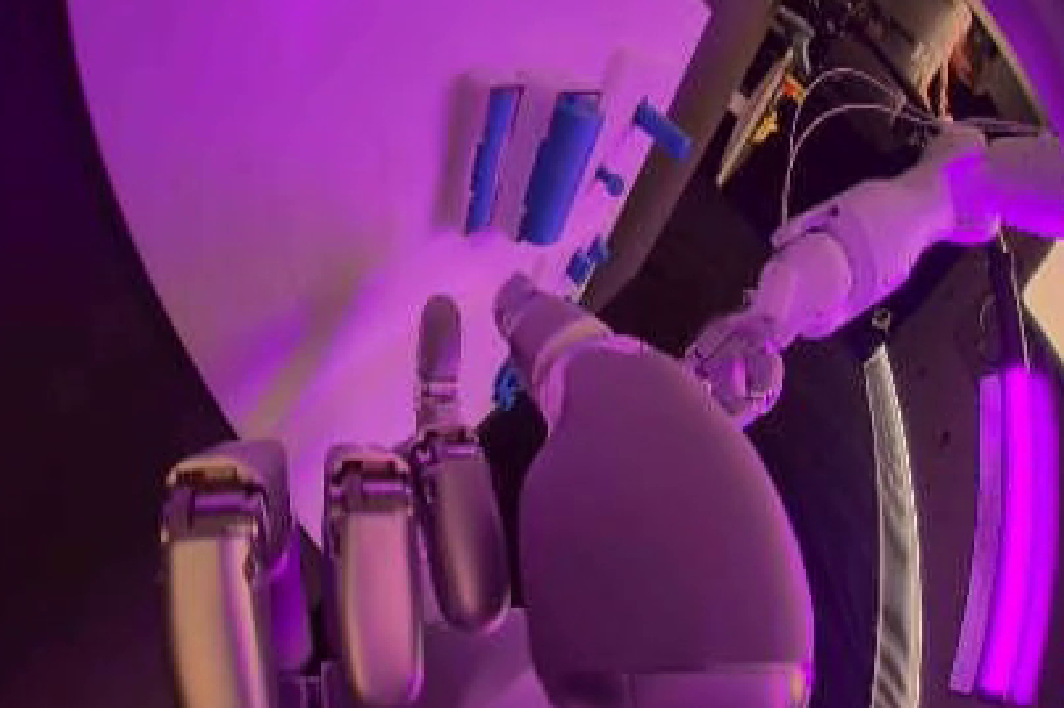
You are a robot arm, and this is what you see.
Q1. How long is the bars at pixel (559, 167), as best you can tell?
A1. 0.065 metres

